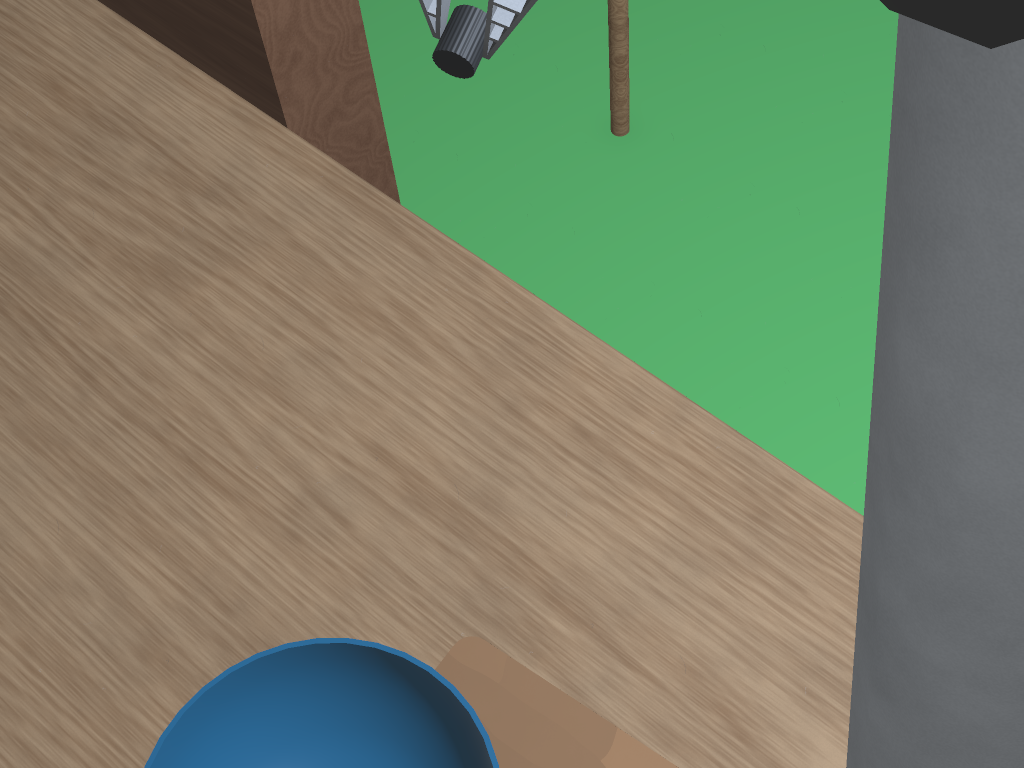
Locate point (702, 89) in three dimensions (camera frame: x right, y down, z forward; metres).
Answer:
(0.286, -0.442, 2.293)

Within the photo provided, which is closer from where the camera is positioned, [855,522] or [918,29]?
[918,29]

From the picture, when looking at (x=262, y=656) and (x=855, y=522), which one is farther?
(x=855, y=522)

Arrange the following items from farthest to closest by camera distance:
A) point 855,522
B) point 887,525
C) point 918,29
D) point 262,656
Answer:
point 855,522 → point 262,656 → point 887,525 → point 918,29

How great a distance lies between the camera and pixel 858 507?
190.0 cm

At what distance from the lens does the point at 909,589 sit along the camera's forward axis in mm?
375

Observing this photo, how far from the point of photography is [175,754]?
80.1 centimetres

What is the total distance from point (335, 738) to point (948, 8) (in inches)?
27.34

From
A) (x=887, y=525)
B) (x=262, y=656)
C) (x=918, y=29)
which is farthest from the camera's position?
(x=262, y=656)

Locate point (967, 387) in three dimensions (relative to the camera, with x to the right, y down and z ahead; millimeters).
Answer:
(91, 1, 304)

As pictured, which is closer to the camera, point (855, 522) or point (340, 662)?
point (340, 662)

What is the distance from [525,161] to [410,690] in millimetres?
1504

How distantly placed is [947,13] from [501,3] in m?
0.41

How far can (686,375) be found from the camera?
202.2 centimetres

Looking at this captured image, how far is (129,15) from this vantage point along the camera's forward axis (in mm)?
1504

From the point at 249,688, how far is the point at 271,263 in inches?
13.19

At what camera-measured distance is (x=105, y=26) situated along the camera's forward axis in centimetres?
118.5

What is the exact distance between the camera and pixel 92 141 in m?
1.12

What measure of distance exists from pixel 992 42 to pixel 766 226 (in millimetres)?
1963

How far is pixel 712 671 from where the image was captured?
868 millimetres

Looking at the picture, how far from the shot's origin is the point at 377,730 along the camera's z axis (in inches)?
33.15

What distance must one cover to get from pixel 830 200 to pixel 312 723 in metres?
1.50

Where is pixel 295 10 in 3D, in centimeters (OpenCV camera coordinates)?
(-19.0, -32.8, 134.1)
